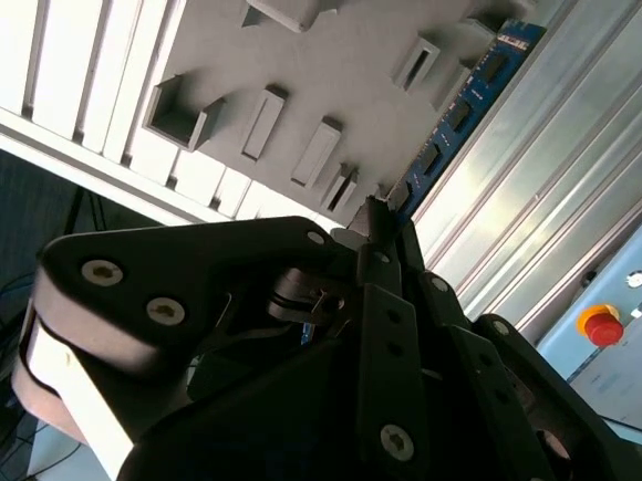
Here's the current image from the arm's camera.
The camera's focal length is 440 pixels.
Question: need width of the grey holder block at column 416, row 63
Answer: 1.8 centimeters.

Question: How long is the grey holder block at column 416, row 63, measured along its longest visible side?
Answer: 3.5 centimeters.

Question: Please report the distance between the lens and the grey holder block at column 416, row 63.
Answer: 29.8 centimeters.

